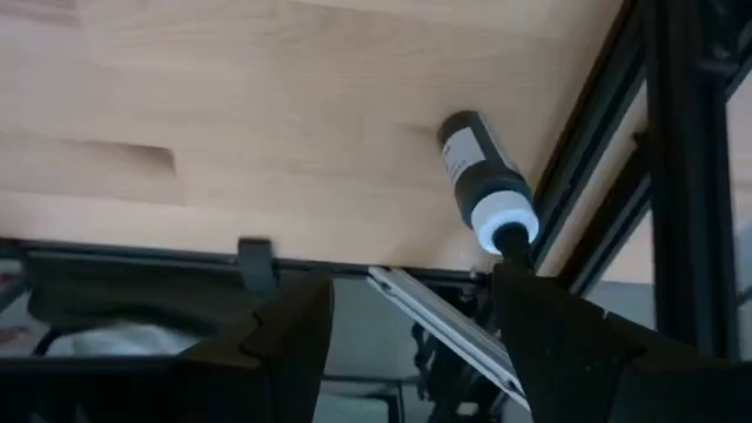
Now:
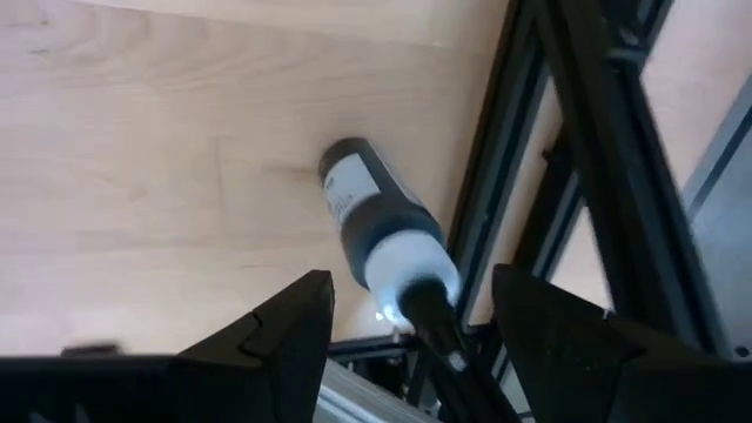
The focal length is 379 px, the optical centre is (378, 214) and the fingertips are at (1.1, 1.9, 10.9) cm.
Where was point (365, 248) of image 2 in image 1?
[472, 201]
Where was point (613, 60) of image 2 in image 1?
[700, 71]
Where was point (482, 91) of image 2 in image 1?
[585, 75]
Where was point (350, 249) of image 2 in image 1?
[461, 200]
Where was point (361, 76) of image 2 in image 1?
[483, 61]
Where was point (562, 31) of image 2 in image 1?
[664, 38]
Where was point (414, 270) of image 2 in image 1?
[506, 219]
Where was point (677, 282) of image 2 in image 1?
[706, 272]
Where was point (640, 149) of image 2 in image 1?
[707, 149]
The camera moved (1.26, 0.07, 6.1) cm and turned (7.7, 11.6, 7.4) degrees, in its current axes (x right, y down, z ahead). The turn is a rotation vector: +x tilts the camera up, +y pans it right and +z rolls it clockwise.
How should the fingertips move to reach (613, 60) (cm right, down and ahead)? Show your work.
Match in image 1: (700, 71)
Lens distortion: small
Corrected for the turn = (700, 71) rotated by (-7.7, -11.6, -7.4) degrees = (562, 112)
Shift in y = 112 - 60 = 52 px
Pixels from centre = 112 - 214 = -102 px
Depth = (focal length × move down - pixels from centre × move ahead) / shift = (379 × 0.07 - (-102) × 6.1) / 52 = (26.53 - (-622.2)) / 52 = 648.73 / 52 = 12.5 cm
Right of the camera ≈ 7.9 cm
Down from the camera ≈ -5.1 cm
Offset = (right, down, depth) - fingertips = (7.9, -5.1, 12.5) - (1.1, 1.9, 10.9) = (6.8, -7.0, 1.6) cm
Between the fingers? no
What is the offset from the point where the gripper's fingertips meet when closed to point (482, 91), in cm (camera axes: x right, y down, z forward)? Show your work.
Match in image 1: (585, 75)
Lens distortion: small
Corrected for the turn = (585, 75) rotated by (-7.7, -11.6, -7.4) degrees = (475, 121)
Shift in y = 121 - 91 = 30 px
Pixels from centre = 121 - 214 = -93 px
Depth = (focal length × move down - pixels from centre × move ahead) / shift = (379 × 0.07 - (-93) × 6.1) / 30 = (26.53 - (-567.3)) / 30 = 593.83 / 30 = 19.8 cm
Right of the camera = (x - centre x) × depth / focal length = (482 - 378) × 19.8 / 379 = 5.4 cm
Down from the camera = (y - centre y) × depth / focal length = (91 - 214) × 19.8 / 379 = -6.4 cm
Offset = (right, down, depth) - fingertips = (5.4, -6.4, 19.8) - (1.1, 1.9, 10.9) = (4.3, -8.3, 8.9) cm
Between the fingers? no
